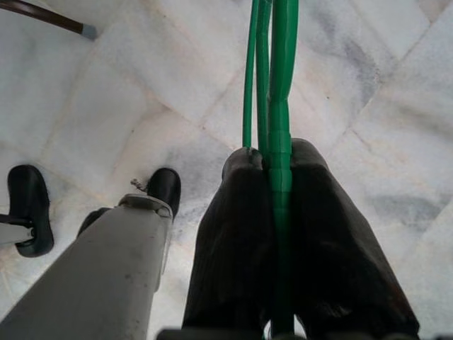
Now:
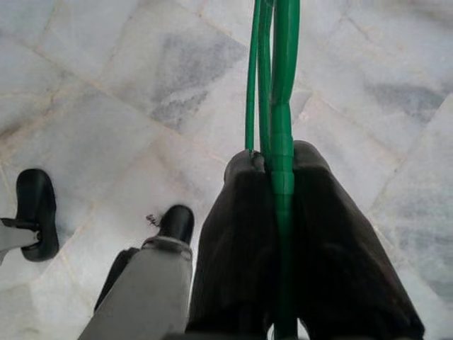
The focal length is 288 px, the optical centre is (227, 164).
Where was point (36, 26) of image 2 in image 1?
[37, 139]
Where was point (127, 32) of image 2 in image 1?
[130, 145]
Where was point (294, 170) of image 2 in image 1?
on the gripper
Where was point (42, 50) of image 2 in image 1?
[43, 163]
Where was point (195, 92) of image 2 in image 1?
[196, 206]
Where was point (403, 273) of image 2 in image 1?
out of view
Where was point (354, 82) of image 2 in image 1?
[355, 197]
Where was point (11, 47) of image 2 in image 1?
[12, 160]
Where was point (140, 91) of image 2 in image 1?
hidden
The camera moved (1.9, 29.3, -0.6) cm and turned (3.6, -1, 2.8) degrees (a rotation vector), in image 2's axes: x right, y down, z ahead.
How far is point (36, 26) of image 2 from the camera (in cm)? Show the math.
Match in image 1: (37, 139)
Lens distortion: small
Corrected for the turn = (37, 139) rotated by (-3.6, 1, -2.8) degrees = (44, 166)
Parallax in y = 166 - 26 = 140 px
Pixels from centre = 166 - 164 = 2 px
Depth = (focal length * move down - pixels from centre * move ahead) / parallax = (288 * 29.3 - 2 * (-0.6)) / 140 = (8438.4 - (-1.2)) / 140 = 8439.6 / 140 = 60.3 cm
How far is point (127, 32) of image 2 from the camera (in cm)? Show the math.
Match in image 1: (130, 145)
Lens distortion: small
Corrected for the turn = (130, 145) rotated by (-3.6, 1, -2.8) degrees = (135, 168)
Parallax in y = 168 - 32 = 136 px
Pixels from centre = 168 - 164 = 4 px
Depth = (focal length * move down - pixels from centre * move ahead) / parallax = (288 * 29.3 - 4 * (-0.6)) / 136 = (8438.4 - (-2.4)) / 136 = 8440.8 / 136 = 62.1 cm
